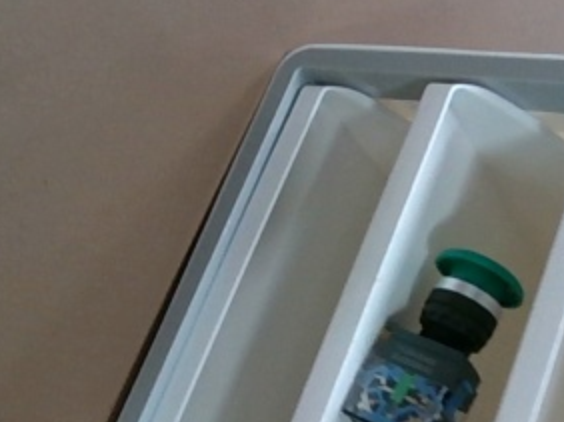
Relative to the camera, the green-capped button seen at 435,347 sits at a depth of 27.3 centimeters.
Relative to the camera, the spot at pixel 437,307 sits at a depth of 28.4 centimeters.
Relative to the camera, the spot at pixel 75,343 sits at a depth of 29.5 centimeters.
